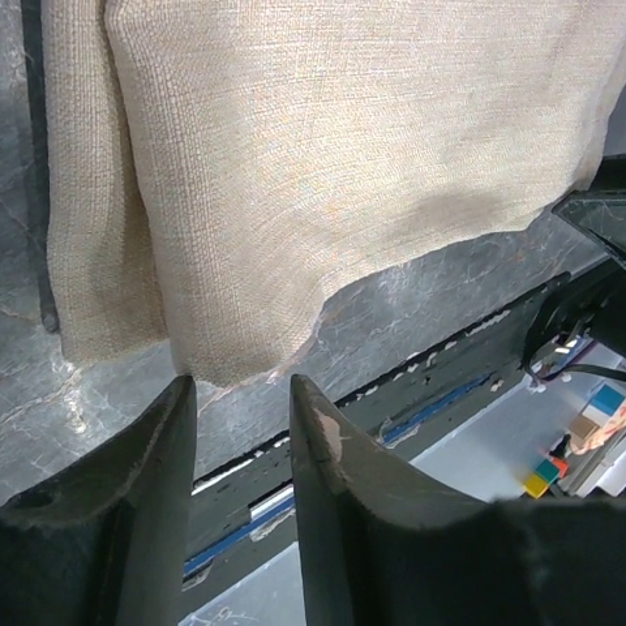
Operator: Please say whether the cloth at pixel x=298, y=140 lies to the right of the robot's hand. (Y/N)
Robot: Y.
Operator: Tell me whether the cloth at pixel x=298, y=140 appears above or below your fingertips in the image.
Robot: In the image, the cloth at pixel x=298, y=140 is above the fingertips.
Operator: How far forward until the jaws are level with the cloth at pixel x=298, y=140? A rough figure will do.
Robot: Estimated 5 centimetres.
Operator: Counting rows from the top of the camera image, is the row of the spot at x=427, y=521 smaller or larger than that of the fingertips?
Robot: The row number is larger for the spot at x=427, y=521.
